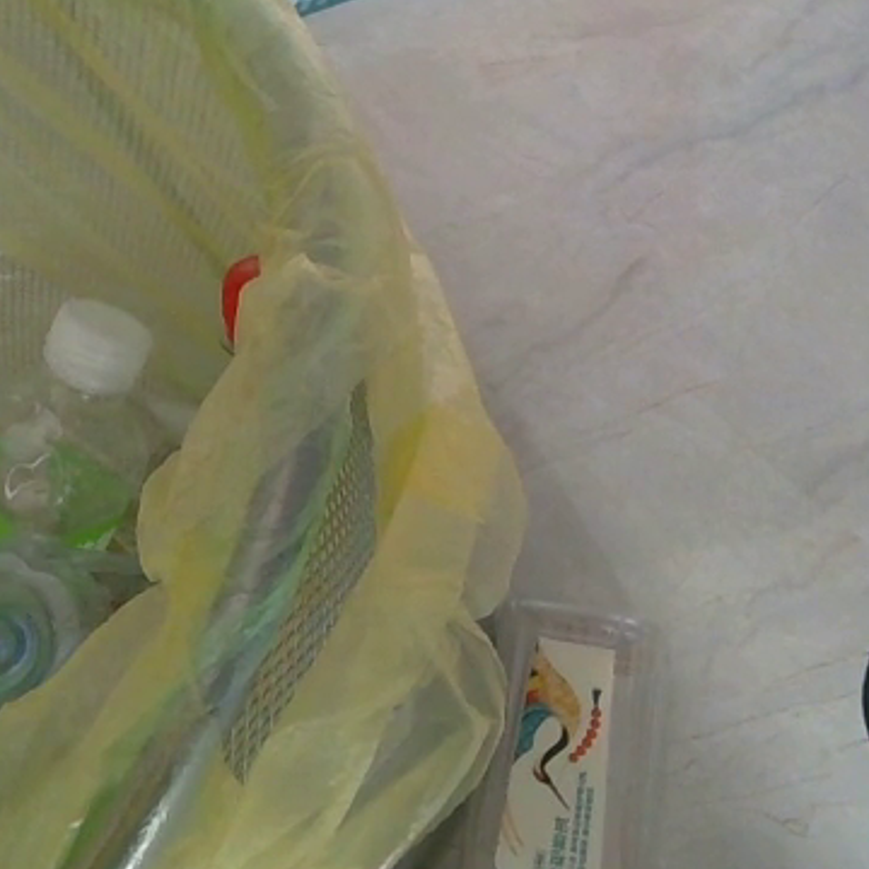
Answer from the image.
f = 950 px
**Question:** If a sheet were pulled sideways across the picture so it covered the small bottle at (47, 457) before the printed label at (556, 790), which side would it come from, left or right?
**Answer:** Left.

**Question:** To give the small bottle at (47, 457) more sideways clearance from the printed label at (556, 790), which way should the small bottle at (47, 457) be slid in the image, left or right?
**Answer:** Left.

